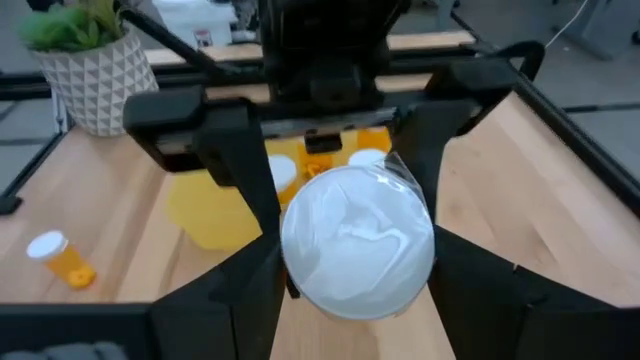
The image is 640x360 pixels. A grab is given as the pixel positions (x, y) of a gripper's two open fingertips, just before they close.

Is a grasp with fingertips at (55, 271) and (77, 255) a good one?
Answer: No

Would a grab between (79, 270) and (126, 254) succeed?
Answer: No

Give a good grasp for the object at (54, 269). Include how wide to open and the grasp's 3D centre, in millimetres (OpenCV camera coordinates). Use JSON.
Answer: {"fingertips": [[38, 284], [91, 244]], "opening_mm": 48, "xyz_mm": [-232, 74, 291]}

